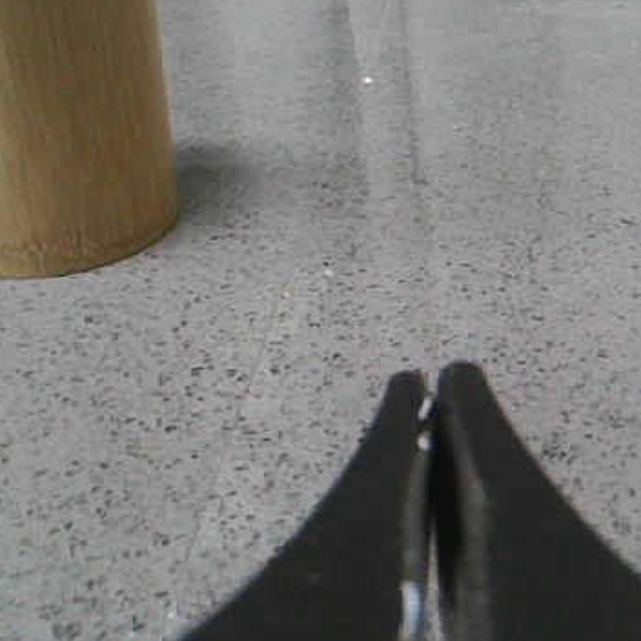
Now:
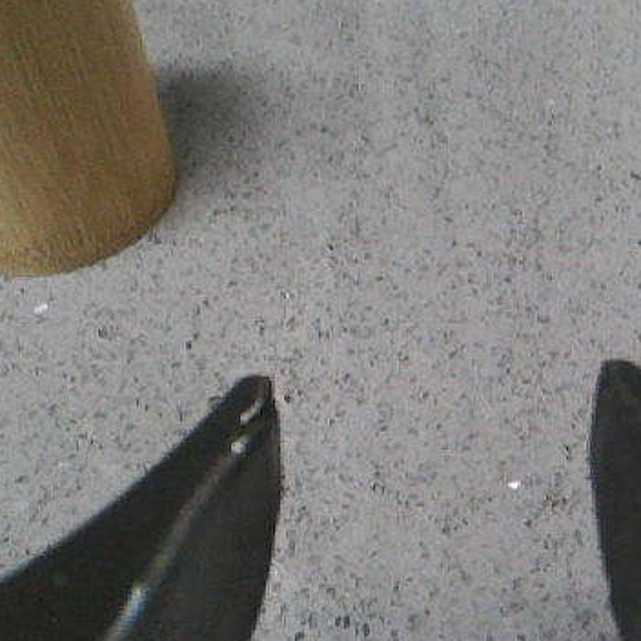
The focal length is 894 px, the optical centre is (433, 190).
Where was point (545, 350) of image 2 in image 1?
[540, 340]
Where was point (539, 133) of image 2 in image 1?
[532, 192]
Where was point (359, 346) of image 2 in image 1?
[350, 334]
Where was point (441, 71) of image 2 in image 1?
[438, 151]
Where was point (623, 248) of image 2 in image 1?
[617, 270]
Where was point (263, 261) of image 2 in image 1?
[257, 271]
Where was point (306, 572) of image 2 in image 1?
[283, 506]
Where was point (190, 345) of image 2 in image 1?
[177, 329]
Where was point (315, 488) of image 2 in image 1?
[298, 439]
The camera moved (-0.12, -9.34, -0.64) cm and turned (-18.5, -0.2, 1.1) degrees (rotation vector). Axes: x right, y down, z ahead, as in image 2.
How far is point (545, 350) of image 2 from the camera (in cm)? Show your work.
In image 1: (540, 340)
Lens distortion: small
With the camera's turn undone = (540, 340) rotated by (18.5, 0.2, -1.1) degrees = (543, 47)
Shift in y = 47 - 350 = -303 px
Pixels from centre = 47 - 190 = -143 px
Depth = (focal length * move down - pixels from centre * move ahead) / shift = (894 * (-9.34) - (-143) * (-0.64)) / (-303) = (-8349.96 - 91.52) / (-303) = -8441.48 / (-303) = 27.9 cm
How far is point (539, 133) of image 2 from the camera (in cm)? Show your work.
In image 1: (532, 192)
Lens distortion: small
With the camera's turn undone = (532, 192) rotated by (18.5, 0.2, -1.1) degrees = (538, -109)
Shift in y = -109 - 133 = -242 px
Pixels from centre = -109 - 190 = -299 px
Depth = (focal length * move down - pixels from centre * move ahead) / shift = (894 * (-9.34) - (-299) * (-0.64)) / (-242) = (-8349.96 - 191.36) / (-242) = -8541.32 / (-242) = 35.3 cm
